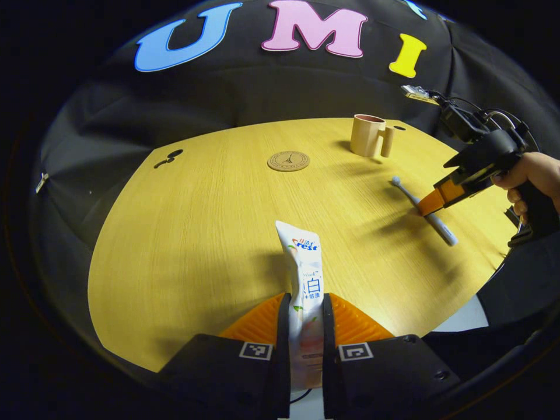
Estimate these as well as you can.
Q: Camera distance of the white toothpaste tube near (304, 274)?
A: Approx. 128 mm.
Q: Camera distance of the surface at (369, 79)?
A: Approx. 468 mm.
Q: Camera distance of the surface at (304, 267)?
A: Approx. 131 mm.
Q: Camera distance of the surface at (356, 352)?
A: Approx. 54 mm.
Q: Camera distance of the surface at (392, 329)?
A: Approx. 138 mm.
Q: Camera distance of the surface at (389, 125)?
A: Approx. 581 mm.
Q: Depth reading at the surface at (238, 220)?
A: Approx. 276 mm.
